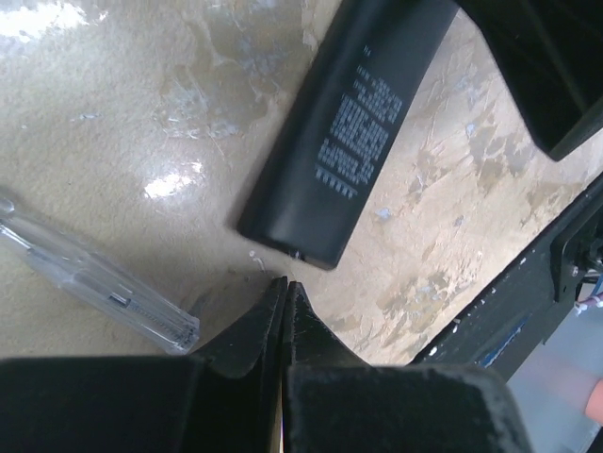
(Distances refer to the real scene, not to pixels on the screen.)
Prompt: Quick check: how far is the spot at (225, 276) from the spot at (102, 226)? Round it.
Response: I get 5 centimeters.

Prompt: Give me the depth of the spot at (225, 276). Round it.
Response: Around 14 centimeters.

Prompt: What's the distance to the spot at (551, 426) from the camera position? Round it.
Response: The spot at (551, 426) sits about 46 centimeters away.

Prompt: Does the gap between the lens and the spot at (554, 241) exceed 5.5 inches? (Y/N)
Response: Y

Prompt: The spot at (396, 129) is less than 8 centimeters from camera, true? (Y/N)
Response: N

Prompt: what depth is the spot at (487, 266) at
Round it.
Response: Estimated at 26 centimeters.

